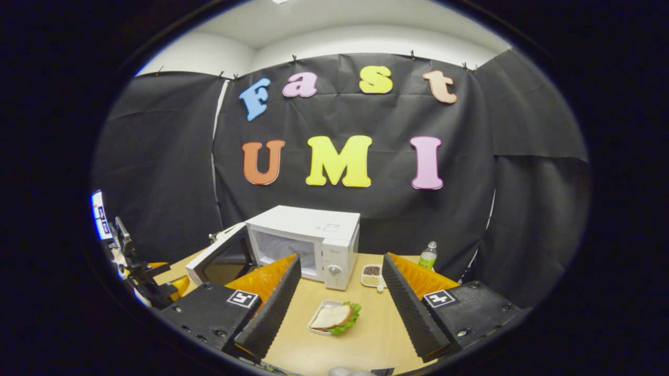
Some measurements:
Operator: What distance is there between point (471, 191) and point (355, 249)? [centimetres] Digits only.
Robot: 69.6
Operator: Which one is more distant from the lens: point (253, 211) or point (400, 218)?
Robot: point (253, 211)
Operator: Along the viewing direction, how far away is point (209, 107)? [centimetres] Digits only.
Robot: 76.0
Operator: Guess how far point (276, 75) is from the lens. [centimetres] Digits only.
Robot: 81.7
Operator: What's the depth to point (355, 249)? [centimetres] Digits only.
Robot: 62.0
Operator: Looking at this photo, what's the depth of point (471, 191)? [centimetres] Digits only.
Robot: 68.2
